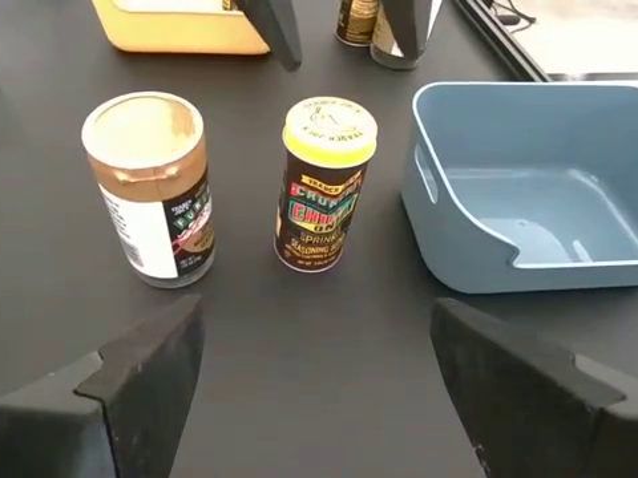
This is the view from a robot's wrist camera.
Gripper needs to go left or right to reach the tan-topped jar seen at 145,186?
Left
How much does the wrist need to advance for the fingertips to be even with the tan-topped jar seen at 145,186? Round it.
10 cm
